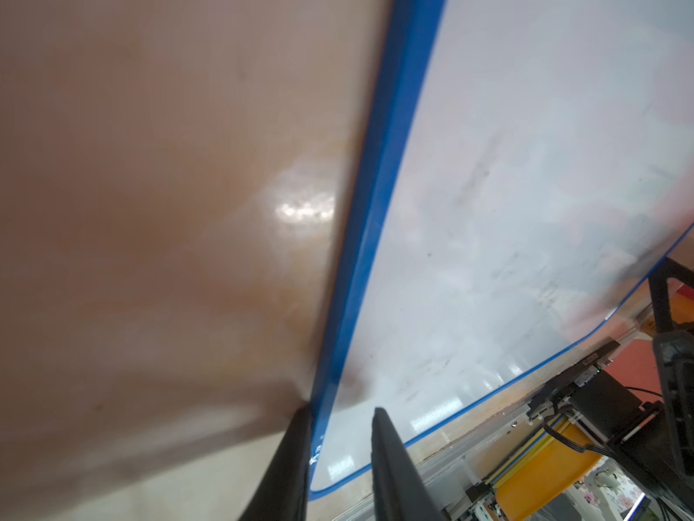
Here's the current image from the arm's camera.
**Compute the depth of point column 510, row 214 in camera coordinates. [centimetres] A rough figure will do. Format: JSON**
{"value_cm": 8}

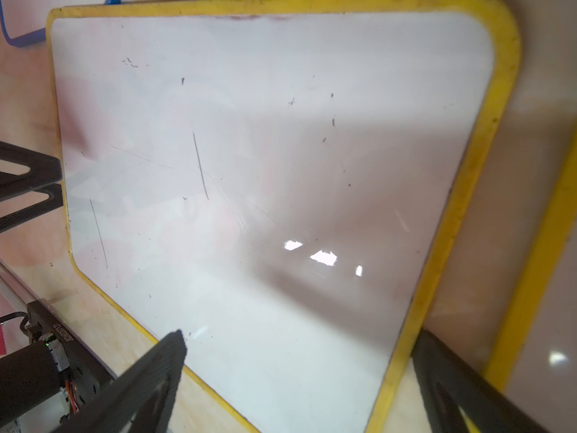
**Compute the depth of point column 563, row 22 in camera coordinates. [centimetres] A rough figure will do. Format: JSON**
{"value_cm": 6}

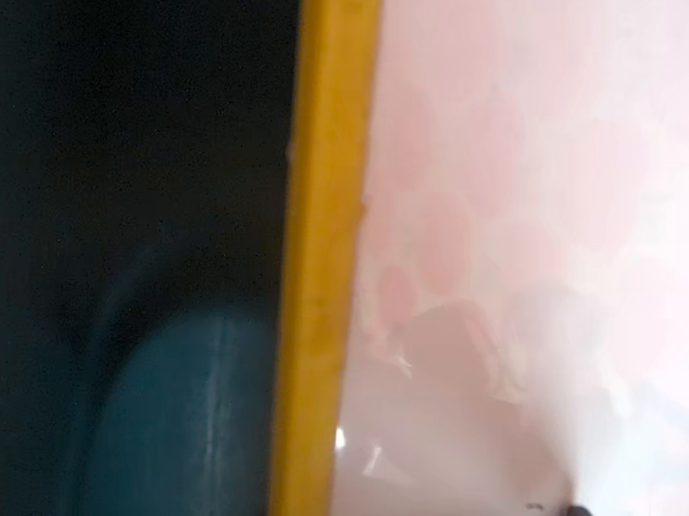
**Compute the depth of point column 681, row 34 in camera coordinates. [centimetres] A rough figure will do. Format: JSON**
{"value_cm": 7}

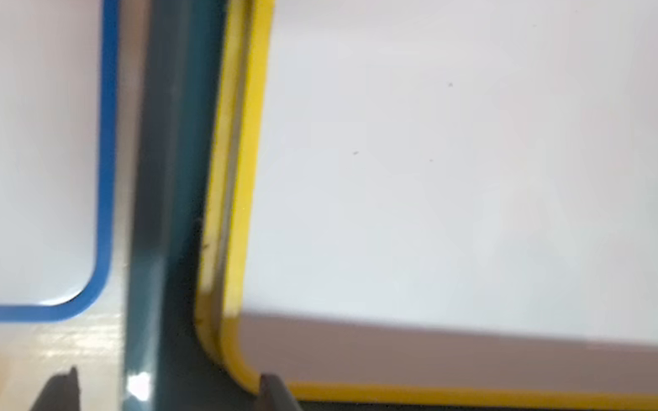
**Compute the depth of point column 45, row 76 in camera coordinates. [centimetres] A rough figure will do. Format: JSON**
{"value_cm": 16}

